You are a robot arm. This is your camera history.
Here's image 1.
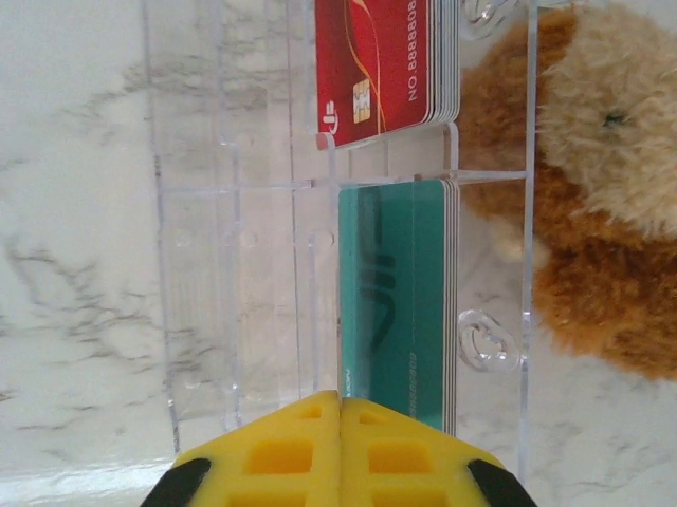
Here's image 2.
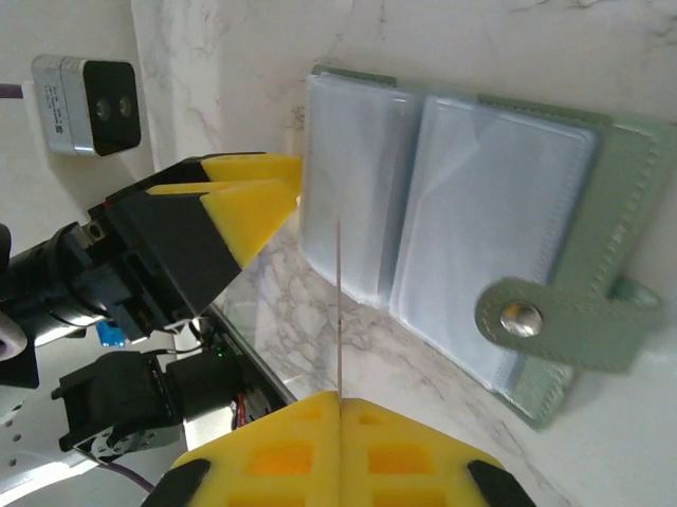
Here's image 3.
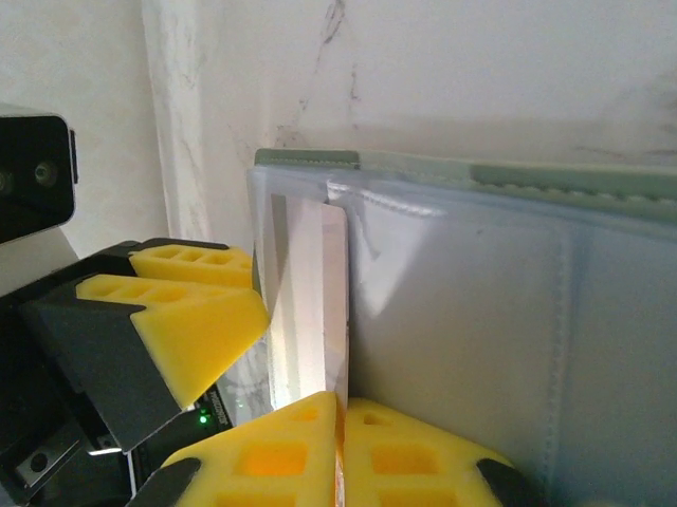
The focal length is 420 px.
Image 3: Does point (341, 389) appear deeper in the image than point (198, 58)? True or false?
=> False
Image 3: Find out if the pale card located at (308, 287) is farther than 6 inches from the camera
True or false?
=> False
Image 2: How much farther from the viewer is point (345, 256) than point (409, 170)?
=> About 1.5 inches.
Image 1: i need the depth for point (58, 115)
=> About 6.2 inches.
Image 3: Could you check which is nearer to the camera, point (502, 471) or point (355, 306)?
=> That's point (502, 471).
